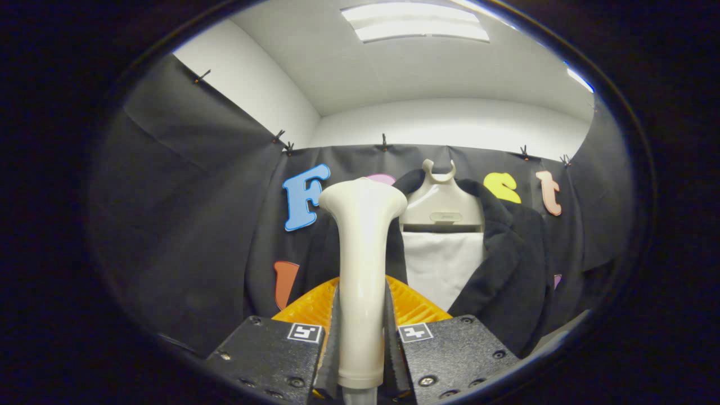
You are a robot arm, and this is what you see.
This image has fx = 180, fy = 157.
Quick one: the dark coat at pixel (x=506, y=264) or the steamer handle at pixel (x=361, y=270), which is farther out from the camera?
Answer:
The dark coat
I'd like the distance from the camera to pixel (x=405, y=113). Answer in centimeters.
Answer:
About 136.8 centimeters
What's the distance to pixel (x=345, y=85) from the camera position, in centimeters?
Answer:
About 141.2 centimeters
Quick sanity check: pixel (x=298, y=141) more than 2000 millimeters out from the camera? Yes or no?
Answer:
No
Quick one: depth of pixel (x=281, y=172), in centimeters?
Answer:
About 90.9 centimeters
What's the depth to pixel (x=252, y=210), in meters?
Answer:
About 0.709 meters
